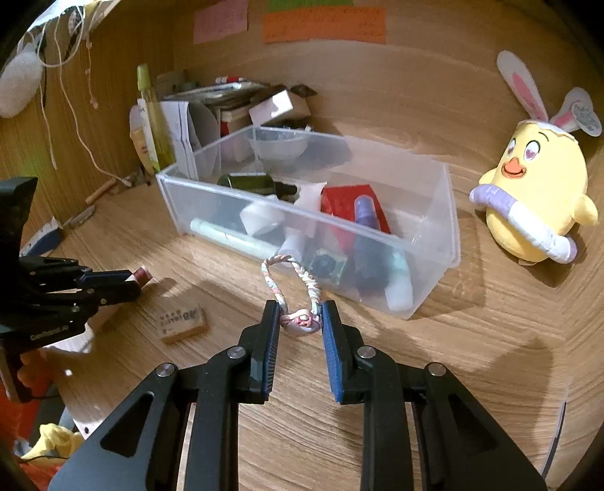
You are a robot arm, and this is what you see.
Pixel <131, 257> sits 22.1 centimetres from the camera.
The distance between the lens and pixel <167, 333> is 14.7 centimetres.
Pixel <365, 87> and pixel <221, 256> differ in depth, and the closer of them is pixel <221, 256>.
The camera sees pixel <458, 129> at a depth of 24.9 centimetres.
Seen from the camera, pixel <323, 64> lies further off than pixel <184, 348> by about 12.9 centimetres.
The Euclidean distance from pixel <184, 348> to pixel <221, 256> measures 9.8 centimetres.
